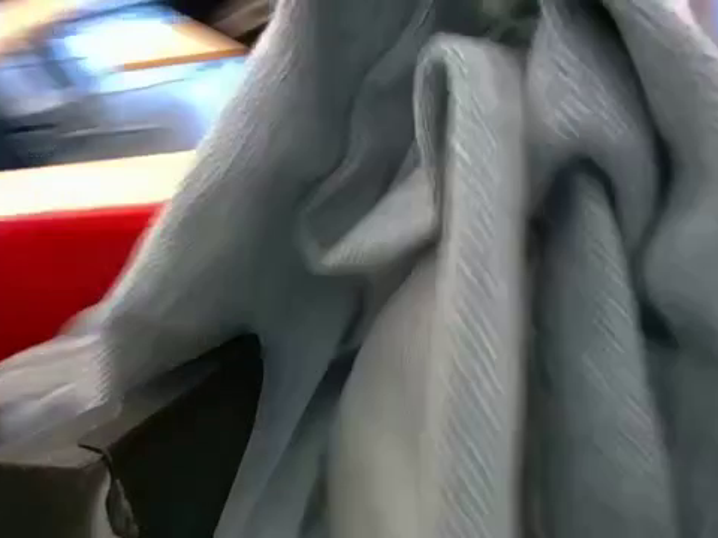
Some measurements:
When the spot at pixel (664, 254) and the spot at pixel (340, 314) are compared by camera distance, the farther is the spot at pixel (340, 314).
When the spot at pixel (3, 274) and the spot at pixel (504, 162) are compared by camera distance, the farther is the spot at pixel (3, 274).
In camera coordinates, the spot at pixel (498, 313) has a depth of 6 centimeters.
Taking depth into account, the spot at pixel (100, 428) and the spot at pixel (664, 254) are 8 centimeters apart.
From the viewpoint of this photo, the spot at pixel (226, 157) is 8 centimeters away.
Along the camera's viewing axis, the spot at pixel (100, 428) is 7 centimeters out.
